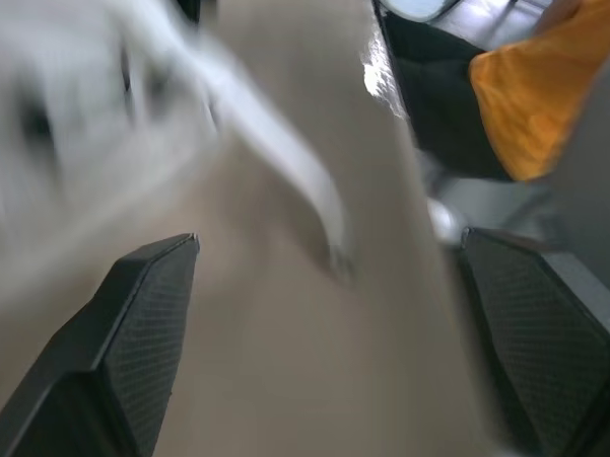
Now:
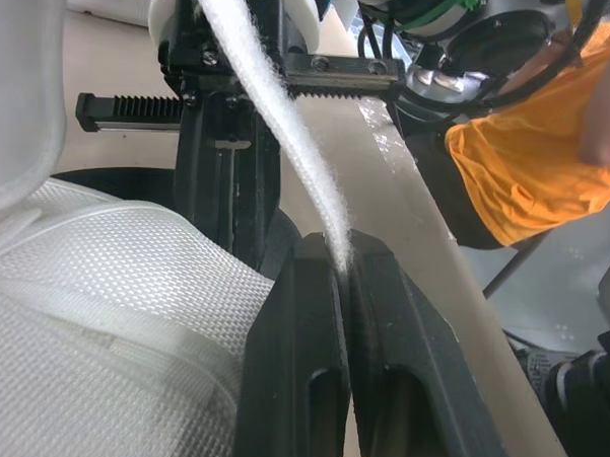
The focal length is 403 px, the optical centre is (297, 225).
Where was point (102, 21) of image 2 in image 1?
out of view
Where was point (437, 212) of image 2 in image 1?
[388, 93]
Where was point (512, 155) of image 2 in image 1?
[534, 83]
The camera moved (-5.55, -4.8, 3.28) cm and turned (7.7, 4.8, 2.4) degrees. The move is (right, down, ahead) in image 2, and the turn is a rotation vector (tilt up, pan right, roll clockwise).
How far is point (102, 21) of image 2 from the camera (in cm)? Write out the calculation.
Same point in image 1: out of view, so can't triangulate
Depth ~ 27.8 cm
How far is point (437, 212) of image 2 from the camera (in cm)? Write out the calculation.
Same point in image 1: (388, 93)
Lens distortion: small
With the camera's turn undone = (388, 93) rotated by (-7.7, -4.8, -2.4) degrees = (346, 149)
Parallax in x = 346 - 437 = -91 px
Pixels from centre = 346 - 297 = 49 px
Depth = (focal length * move right - pixels from centre * move ahead) / parallax = (403 * (-5.55) - 49 * 3.28) / (-91) = (-2236.65 - 160.72) / (-91) = -2397.37 / (-91) = 26.3 cm
